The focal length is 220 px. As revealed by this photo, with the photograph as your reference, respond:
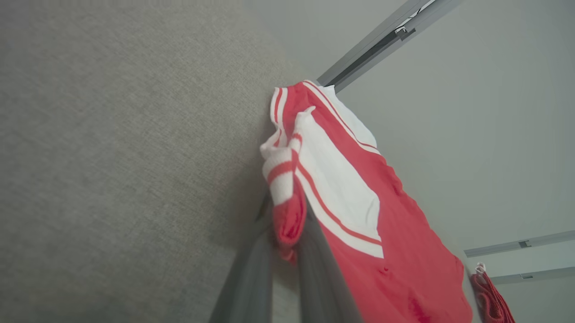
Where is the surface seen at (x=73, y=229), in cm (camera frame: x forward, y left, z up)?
(8.5, 8.7, -2.4)

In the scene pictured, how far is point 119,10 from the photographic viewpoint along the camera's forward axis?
0.140m

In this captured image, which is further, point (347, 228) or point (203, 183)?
point (347, 228)

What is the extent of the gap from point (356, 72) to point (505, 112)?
0.419m

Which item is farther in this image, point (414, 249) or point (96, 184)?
point (414, 249)

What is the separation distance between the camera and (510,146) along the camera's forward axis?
621 mm

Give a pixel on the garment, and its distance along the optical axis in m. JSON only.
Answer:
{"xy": [359, 216], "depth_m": 0.190}

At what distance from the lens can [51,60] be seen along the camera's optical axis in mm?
102

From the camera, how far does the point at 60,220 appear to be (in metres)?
0.083

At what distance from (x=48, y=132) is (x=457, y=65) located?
2.389ft

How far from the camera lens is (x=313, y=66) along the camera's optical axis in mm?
608

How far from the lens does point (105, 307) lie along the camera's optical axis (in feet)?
0.272

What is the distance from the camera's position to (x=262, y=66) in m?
0.231

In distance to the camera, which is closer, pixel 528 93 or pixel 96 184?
pixel 96 184

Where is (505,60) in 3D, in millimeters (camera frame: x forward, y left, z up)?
(490, -519, 263)

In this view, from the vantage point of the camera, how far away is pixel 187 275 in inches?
4.15

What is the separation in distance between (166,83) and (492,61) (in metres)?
0.706

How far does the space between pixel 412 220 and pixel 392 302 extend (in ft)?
0.558
